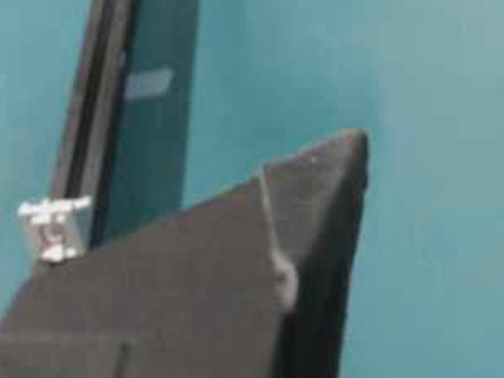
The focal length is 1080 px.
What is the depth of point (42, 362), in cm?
7.5
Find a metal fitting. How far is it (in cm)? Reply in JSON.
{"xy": [55, 226], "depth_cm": 39.6}
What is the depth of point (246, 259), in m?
0.093
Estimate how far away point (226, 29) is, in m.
0.574
